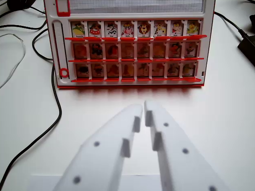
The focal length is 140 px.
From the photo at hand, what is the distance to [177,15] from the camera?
0.833 feet

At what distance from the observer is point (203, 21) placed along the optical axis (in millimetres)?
258

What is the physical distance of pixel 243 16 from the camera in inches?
16.20

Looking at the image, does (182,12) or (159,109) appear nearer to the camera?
(159,109)

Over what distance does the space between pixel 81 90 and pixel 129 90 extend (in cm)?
10.3

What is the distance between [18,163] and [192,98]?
0.336m

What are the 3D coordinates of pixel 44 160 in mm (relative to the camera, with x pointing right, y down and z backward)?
(-137, 107, -238)

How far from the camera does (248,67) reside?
0.320m

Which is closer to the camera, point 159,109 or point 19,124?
point 159,109

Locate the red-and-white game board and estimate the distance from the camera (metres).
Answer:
(131, 81), 0.280 metres

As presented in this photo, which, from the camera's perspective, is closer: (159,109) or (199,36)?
(159,109)

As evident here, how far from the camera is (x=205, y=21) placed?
0.258 m

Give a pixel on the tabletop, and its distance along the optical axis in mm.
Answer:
[224,115], 269 mm

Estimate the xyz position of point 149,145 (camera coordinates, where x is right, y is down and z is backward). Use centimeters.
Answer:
(3.8, 8.6, -24.6)

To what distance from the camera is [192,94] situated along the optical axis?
11.50 inches

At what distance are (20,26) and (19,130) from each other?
304 mm

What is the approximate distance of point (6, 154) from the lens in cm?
24.2

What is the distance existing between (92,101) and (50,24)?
0.536ft

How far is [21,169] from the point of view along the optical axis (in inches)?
9.10
